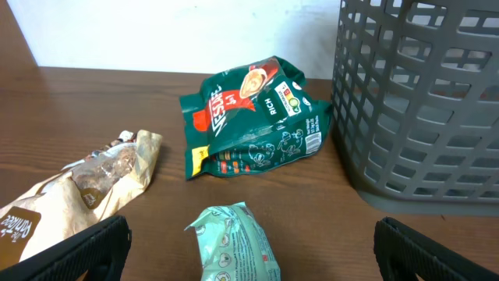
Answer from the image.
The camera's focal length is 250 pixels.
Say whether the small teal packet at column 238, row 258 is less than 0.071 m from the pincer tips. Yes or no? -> No.
